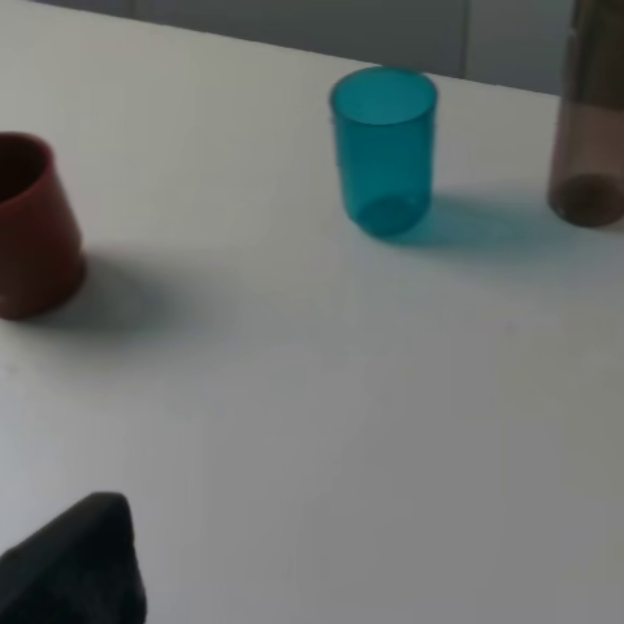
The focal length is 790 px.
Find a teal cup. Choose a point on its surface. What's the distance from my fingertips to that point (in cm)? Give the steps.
Where the fingertips would meet: pixel (432, 510), depth ≈ 12.0 cm
Teal cup: pixel (382, 148), depth ≈ 40.7 cm
Ahead = object depth - fingertip depth = 40.7 - 12.0 = 28.7 cm
Right of the fingertips ≈ -2.0 cm
Down from the fingertips ≈ -11.5 cm
Total distance = √(ahead² + right² + down²) = √(28.7² + (-2.0)² + (-11.5)²) = 31.0 cm
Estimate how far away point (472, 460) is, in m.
0.351
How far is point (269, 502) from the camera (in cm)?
33.8
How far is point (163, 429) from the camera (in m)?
0.362
